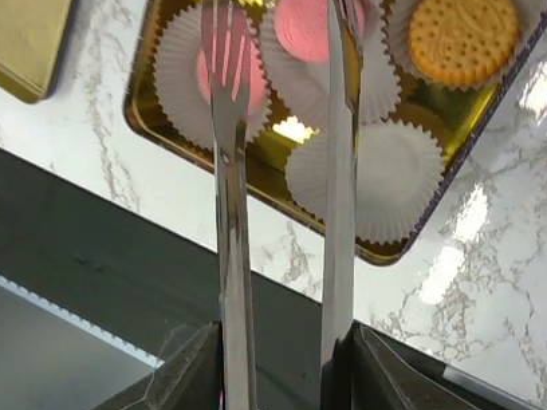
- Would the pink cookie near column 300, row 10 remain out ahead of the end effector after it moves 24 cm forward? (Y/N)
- N
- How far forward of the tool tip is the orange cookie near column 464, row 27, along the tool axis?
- 15.1 cm
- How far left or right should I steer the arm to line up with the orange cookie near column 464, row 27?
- 8.1 cm to the right
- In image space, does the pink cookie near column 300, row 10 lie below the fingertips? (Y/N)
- N
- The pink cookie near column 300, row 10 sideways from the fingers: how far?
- 0.8 cm to the right
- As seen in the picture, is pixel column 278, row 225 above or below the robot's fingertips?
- above
